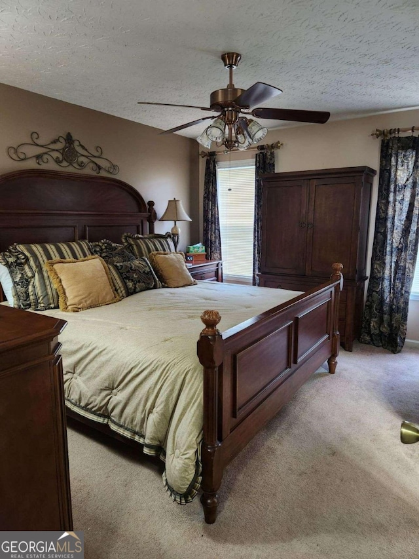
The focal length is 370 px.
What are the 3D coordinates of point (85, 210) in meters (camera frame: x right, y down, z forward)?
(-1.26, -0.71, 3.72)

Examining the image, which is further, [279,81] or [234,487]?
[279,81]

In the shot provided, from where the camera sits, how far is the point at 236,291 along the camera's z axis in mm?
3324

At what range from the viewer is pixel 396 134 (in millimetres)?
3854

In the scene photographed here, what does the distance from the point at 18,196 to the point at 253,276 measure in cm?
292

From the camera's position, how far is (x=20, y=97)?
3.15 metres

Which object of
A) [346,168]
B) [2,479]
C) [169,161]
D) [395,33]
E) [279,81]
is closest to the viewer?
[2,479]

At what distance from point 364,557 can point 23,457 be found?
1.50 m

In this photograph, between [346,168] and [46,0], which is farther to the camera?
[346,168]

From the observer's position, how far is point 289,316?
8.07 ft

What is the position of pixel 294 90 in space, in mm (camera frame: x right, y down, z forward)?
(773, -1719, 3330)

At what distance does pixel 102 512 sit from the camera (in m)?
1.83

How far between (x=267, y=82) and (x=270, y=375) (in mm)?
2417

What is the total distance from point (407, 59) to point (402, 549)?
9.80 ft

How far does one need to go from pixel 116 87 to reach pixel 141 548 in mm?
3261

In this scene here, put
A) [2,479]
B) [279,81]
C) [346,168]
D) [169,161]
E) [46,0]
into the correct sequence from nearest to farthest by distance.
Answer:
[2,479] < [46,0] < [279,81] < [346,168] < [169,161]

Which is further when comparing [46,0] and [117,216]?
[117,216]

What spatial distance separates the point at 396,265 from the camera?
3977mm

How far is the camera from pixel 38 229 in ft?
10.9

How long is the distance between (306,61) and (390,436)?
8.88ft

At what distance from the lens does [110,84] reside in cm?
306

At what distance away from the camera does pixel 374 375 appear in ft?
11.1

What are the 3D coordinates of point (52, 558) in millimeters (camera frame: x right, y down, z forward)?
(-550, 975, 1276)
